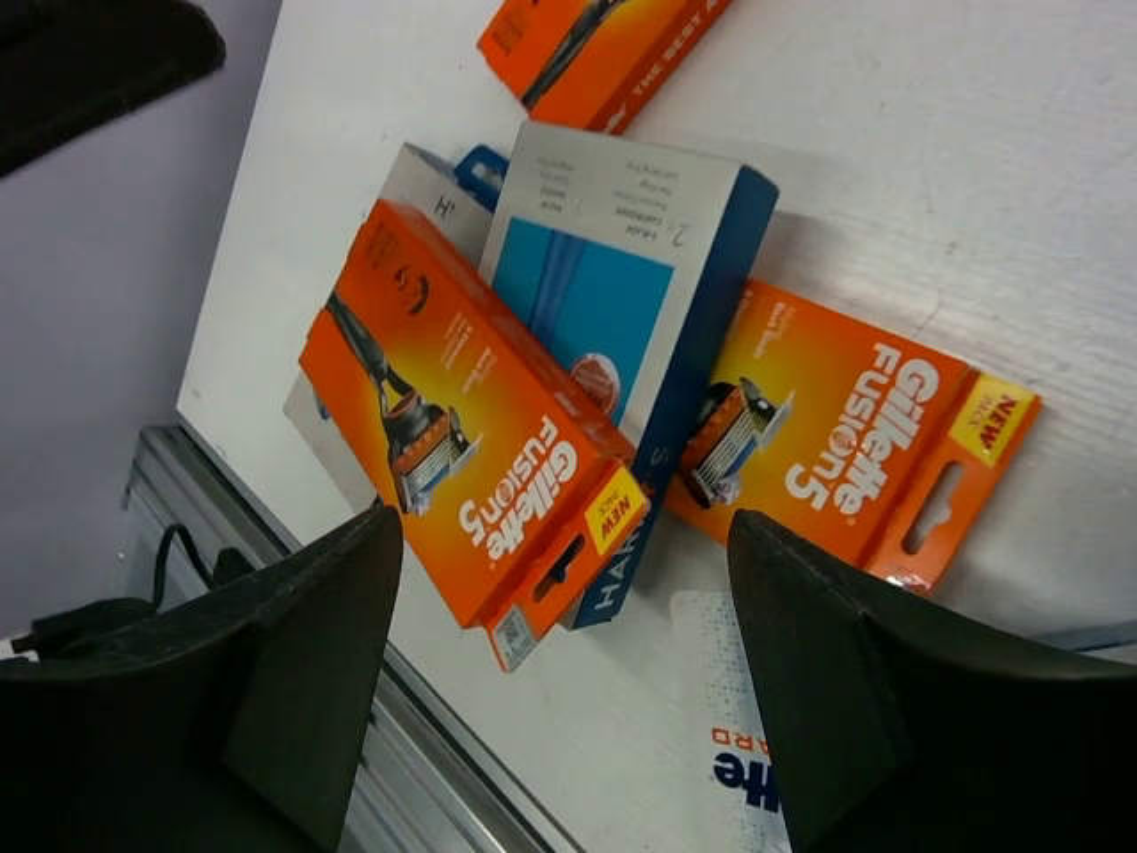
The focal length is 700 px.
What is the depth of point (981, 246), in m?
0.247
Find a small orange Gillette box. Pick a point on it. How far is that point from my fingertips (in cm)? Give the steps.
Where the fingertips would meet: pixel (551, 512), depth ~ 14.9 cm
Small orange Gillette box: pixel (842, 427), depth ~ 25.1 cm
Ahead = object depth - fingertip depth = 25.1 - 14.9 = 10.2 cm
Right of the fingertips ~ 10.3 cm
Down from the fingertips ~ -1.8 cm
Total distance = sqrt(ahead**2 + right**2 + down**2) = sqrt(10.2**2 + 10.3**2 + (-1.8)**2) = 14.6 cm
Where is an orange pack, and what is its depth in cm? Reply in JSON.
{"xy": [475, 436], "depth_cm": 28.1}
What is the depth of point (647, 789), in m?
0.319
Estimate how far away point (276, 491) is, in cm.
52.1
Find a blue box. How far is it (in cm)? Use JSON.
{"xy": [622, 247], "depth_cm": 26.7}
